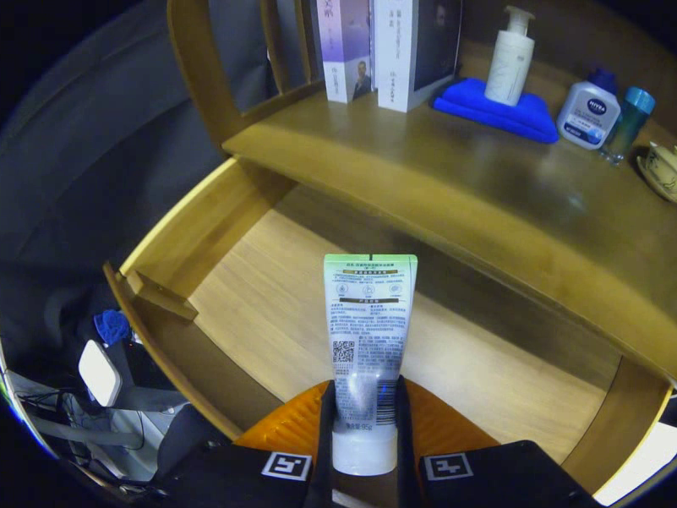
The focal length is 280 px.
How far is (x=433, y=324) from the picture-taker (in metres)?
0.237

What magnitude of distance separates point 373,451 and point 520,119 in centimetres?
33.4

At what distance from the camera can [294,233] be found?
314 mm

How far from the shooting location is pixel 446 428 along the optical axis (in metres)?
0.075

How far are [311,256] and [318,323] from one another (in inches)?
3.26

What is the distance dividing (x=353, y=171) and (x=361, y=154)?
2.5 cm

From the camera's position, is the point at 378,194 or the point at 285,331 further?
the point at 285,331

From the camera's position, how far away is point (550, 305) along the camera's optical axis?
0.126m

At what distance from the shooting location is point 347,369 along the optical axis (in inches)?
4.58

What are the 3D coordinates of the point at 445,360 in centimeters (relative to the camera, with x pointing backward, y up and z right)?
(-21.5, -10.8, 9.3)

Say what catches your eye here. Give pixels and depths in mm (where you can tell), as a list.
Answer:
- blue-capped white bottle [591, 111]
- teal-capped bottle [629, 119]
- pulled-open wooden drawer [248, 297]: 276 mm
- small lidded cup [664, 171]
- white pump bottle [511, 57]
- folded blue cloth [496, 111]: 208 mm

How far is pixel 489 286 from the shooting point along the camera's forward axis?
251 millimetres

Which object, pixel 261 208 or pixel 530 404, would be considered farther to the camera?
pixel 261 208

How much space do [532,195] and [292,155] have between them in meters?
0.199

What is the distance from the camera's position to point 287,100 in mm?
287

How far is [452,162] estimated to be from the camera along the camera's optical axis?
0.196 m

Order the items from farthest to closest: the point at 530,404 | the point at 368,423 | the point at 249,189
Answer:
the point at 249,189 → the point at 530,404 → the point at 368,423

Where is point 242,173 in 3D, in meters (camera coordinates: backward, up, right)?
(-0.283, 0.102, -0.108)
